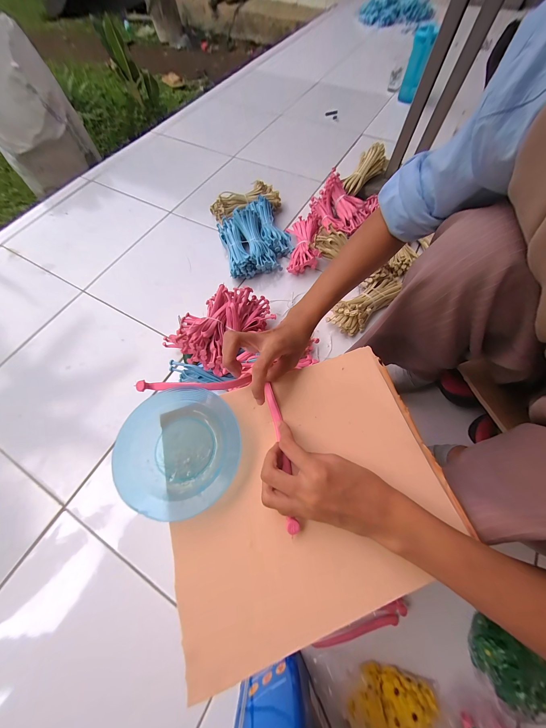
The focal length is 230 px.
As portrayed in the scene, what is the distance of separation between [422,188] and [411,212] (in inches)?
0.86

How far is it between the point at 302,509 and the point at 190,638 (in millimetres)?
144

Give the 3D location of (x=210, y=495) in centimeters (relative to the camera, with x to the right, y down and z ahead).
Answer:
(-6.1, 12.9, 23.1)

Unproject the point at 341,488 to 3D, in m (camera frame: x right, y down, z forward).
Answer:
(0.060, 0.109, 0.205)

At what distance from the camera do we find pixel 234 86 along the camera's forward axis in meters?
1.160

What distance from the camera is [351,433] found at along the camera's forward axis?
270mm

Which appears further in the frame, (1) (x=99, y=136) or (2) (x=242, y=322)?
(1) (x=99, y=136)

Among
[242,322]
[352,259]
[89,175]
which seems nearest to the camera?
[352,259]

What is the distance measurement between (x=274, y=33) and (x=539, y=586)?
3.023 m

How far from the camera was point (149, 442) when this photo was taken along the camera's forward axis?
0.265m

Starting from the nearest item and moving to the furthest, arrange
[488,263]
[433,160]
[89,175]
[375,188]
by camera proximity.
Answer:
[488,263], [433,160], [375,188], [89,175]

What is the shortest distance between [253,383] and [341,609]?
21.8 centimetres

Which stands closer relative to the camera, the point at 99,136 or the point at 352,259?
the point at 352,259

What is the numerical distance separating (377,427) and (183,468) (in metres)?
0.224

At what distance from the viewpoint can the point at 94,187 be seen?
83.7 centimetres

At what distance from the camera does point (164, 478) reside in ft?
0.830

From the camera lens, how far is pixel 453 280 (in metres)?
0.218

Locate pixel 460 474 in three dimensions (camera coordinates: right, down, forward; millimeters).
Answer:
(235, 138, 293)

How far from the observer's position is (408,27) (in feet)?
4.327

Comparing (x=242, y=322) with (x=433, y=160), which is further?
(x=242, y=322)

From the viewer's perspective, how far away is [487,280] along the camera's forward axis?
0.662 ft

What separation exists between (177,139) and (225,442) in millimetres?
1278

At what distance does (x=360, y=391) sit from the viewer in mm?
289
